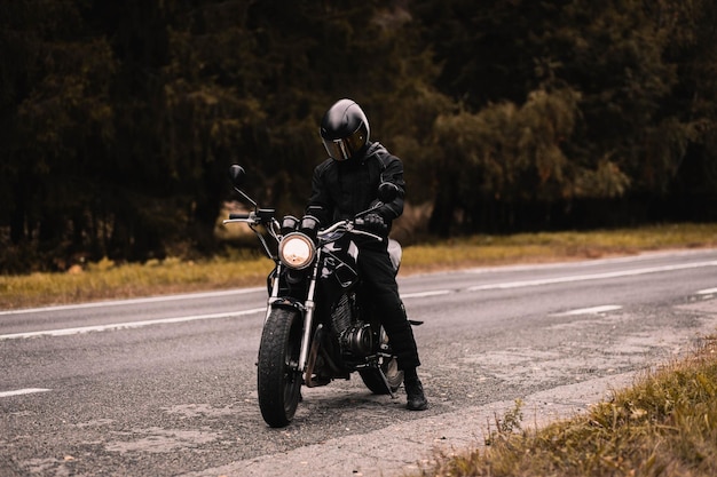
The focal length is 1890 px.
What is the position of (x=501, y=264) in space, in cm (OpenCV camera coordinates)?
(303, 56, 4007)

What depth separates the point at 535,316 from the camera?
71.8 feet

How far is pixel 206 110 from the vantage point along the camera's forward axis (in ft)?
150

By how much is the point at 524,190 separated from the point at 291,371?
4474 centimetres

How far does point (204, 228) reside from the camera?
50.0 metres

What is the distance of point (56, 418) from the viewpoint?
11.9 m

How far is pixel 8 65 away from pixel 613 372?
90.4 ft

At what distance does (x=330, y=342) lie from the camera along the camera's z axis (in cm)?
1176

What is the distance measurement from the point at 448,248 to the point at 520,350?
29635 millimetres

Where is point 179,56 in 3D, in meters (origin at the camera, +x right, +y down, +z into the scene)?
(-4.42, -4.49, 46.54)

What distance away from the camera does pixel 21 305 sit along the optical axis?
24932mm

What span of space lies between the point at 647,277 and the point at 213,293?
743 centimetres

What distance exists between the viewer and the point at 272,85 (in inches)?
2093

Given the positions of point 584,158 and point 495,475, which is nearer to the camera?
point 495,475

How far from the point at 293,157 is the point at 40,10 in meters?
11.1

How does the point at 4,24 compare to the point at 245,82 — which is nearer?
the point at 4,24

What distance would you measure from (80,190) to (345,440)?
3468cm

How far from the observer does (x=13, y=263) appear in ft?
136

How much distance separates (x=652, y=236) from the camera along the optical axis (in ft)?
182

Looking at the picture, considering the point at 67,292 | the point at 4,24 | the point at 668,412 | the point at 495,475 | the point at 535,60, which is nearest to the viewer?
the point at 495,475

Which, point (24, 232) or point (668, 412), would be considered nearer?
point (668, 412)

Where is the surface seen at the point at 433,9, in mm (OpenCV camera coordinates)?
(2708, -8269, 68163)

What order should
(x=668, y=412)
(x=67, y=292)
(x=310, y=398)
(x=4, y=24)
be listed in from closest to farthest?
1. (x=668, y=412)
2. (x=310, y=398)
3. (x=67, y=292)
4. (x=4, y=24)
